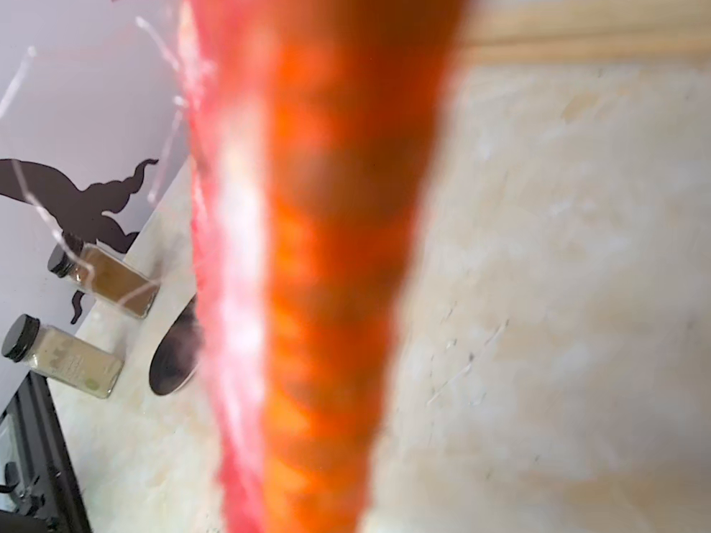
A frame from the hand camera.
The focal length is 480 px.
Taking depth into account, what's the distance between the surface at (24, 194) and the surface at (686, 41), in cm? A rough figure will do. roughly 65 centimetres
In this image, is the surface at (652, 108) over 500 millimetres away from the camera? no
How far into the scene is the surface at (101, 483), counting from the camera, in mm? roughly 399 millimetres
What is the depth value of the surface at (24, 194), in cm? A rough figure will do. roughly 57 centimetres
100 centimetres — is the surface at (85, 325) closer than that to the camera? yes
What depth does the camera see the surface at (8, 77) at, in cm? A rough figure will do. roughly 53 centimetres
